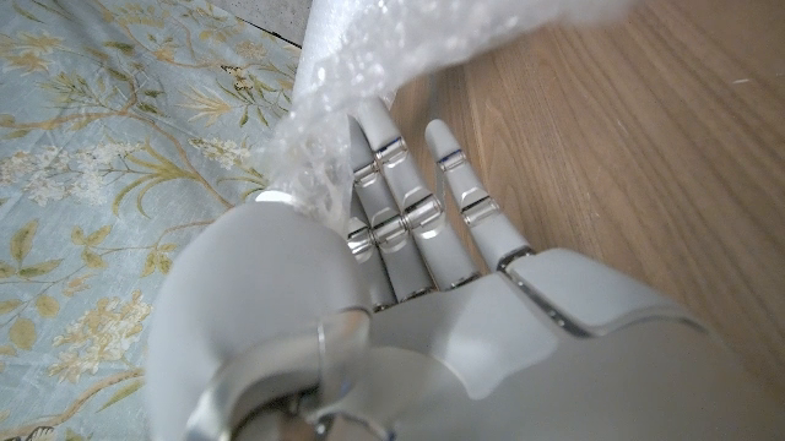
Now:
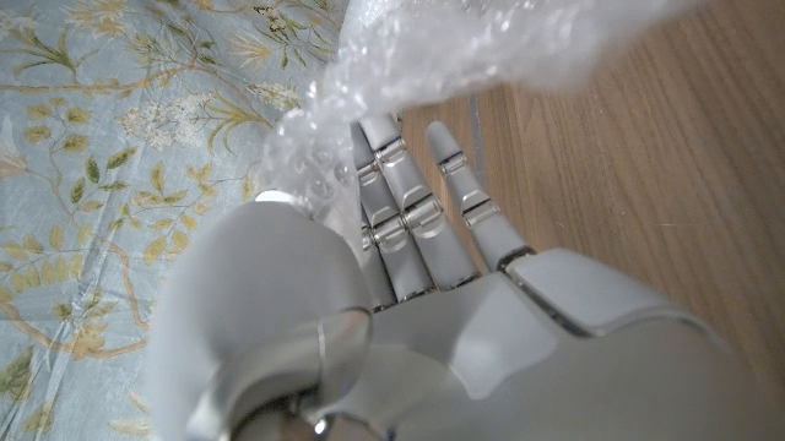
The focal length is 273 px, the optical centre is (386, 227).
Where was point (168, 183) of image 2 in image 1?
[37, 248]
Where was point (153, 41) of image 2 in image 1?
[82, 82]
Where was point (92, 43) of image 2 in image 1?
[0, 75]
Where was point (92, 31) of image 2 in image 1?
[4, 63]
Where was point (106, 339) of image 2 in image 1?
out of view
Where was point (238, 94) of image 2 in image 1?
[176, 148]
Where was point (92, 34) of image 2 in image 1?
[3, 67]
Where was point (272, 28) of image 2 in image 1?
[237, 87]
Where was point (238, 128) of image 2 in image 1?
[163, 185]
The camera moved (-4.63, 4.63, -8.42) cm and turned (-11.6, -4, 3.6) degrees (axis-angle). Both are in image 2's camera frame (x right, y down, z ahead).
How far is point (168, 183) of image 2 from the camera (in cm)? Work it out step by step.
Match in image 1: (37, 248)
Lens distortion: small
Corrected for the turn = (37, 248) rotated by (11.6, 4, -3.6) degrees = (84, 213)
Shift in x = 84 - 168 = -84 px
Pixels from centre = 84 - 386 = -302 px
Depth = (focal length × move right - pixels from centre × move ahead) / shift = (273 × (-4.63) - (-302) × (-8.42)) / (-84) = (-1263.99 - 2542.84) / (-84) = -3806.83 / (-84) = 45.3 cm
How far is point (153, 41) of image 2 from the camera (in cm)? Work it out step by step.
Match in image 1: (82, 82)
Lens distortion: small, but non-square pixels can throw off triangulation
Depth by eye ≈ 53.0 cm
